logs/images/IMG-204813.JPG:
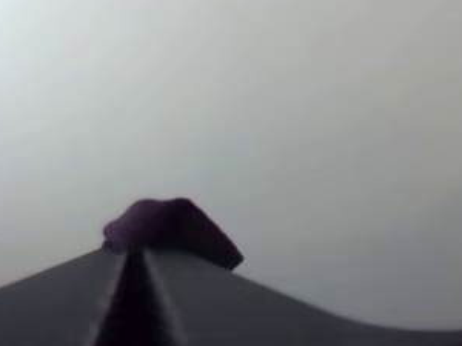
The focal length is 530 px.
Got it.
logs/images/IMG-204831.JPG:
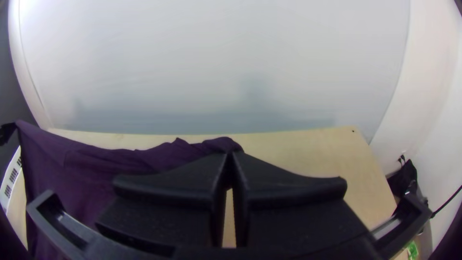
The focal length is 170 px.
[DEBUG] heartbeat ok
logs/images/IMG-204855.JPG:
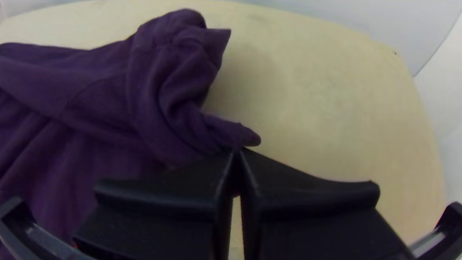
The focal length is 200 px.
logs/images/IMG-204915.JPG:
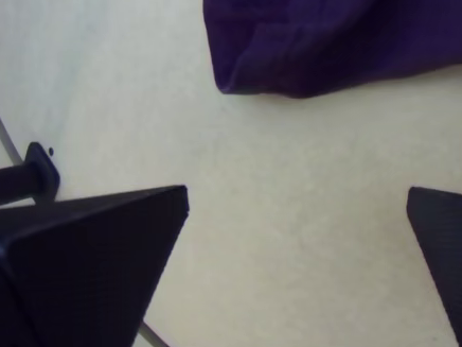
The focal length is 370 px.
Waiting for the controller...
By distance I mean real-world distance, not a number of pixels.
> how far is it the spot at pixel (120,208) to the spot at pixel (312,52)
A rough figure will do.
about 11 centimeters
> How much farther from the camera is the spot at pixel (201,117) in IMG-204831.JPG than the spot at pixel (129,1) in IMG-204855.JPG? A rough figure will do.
22 centimeters
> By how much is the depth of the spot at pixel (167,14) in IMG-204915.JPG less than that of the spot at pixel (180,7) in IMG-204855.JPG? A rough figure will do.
7 centimeters
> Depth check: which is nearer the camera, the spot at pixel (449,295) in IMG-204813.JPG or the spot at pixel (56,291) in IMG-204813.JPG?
the spot at pixel (56,291) in IMG-204813.JPG
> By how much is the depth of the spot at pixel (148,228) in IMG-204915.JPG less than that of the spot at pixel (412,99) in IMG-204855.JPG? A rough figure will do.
14 centimeters
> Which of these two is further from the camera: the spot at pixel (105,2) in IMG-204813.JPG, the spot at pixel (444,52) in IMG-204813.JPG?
the spot at pixel (105,2) in IMG-204813.JPG
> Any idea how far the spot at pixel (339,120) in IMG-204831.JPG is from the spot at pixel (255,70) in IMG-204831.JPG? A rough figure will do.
about 36 centimeters
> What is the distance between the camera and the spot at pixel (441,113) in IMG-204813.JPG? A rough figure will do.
about 67 centimeters
